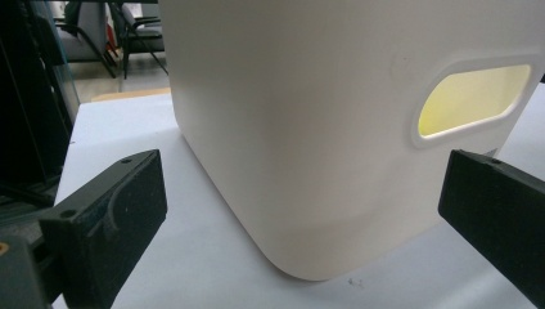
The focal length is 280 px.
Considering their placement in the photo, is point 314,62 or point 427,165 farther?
point 427,165

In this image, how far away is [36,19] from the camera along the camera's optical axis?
3.757ft

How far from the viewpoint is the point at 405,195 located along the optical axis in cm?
16.6

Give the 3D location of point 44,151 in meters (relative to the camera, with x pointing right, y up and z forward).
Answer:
(-1.087, 0.017, 1.317)

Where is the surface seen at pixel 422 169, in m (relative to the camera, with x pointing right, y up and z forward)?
(0.086, -0.008, 0.159)

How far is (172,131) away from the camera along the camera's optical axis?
1.150 ft

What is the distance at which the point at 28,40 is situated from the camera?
3.672 feet

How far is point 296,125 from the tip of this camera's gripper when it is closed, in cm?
1.5

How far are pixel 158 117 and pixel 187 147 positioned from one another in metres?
0.098

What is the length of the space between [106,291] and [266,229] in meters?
0.107

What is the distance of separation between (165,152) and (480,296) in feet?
0.969

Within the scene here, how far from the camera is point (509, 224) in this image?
0.076 m

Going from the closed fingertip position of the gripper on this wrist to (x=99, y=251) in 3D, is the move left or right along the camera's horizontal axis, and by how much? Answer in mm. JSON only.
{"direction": "left", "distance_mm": 48}

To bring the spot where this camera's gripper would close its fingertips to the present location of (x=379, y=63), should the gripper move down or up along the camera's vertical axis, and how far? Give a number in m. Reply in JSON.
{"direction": "up", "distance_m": 0.036}

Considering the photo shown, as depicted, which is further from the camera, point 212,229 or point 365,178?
point 212,229

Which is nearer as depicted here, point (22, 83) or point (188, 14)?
point (188, 14)

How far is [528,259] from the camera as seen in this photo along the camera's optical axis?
0.072 metres

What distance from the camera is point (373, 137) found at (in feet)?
0.404

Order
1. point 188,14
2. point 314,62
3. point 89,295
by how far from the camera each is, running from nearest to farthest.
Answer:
point 89,295 < point 314,62 < point 188,14

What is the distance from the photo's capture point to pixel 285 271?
17.2cm

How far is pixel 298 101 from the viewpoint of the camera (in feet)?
0.364

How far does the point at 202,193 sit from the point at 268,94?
15.7cm

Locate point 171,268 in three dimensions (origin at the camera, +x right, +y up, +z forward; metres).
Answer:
(-0.067, -0.075, 0.184)

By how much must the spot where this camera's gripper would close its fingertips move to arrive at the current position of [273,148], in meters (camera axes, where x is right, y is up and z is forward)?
(-0.010, 0.005, 0.018)

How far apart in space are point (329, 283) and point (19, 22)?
4.880 feet

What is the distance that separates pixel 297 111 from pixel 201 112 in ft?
0.425

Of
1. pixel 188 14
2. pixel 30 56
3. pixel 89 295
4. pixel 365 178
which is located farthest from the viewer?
pixel 30 56
